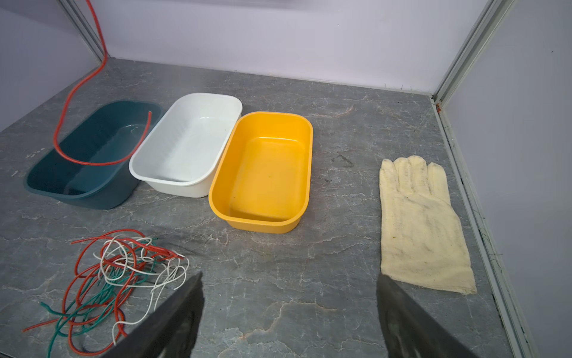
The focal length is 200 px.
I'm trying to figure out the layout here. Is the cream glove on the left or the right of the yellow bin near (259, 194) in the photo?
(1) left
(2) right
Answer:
(2) right
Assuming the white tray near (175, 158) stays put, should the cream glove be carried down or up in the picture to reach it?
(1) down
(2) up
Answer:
(2) up
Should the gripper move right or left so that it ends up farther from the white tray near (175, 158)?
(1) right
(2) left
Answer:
(1) right
